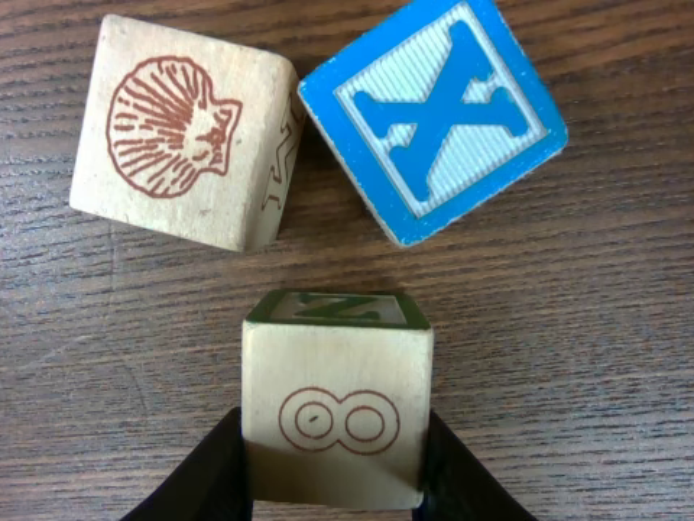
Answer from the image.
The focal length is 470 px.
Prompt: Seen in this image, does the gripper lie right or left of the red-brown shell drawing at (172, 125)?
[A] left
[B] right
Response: [B] right

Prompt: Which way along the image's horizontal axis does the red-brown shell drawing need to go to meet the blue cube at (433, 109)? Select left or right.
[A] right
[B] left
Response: [A] right

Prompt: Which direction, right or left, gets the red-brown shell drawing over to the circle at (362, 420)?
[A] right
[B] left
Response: [A] right

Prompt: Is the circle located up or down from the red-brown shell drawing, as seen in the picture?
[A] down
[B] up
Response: [A] down

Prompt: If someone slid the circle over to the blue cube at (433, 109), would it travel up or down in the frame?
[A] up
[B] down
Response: [A] up

